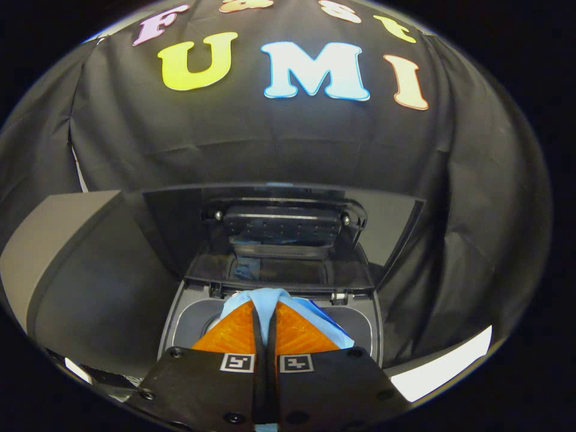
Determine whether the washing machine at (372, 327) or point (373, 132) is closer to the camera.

The washing machine at (372, 327)

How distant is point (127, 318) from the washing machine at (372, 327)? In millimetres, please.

Approximately 417 millimetres

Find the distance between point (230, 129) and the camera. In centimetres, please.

Approximately 62.1 centimetres

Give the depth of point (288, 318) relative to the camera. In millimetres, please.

Approximately 102 millimetres

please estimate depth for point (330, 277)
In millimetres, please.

Approximately 298 millimetres

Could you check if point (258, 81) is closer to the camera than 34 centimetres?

No

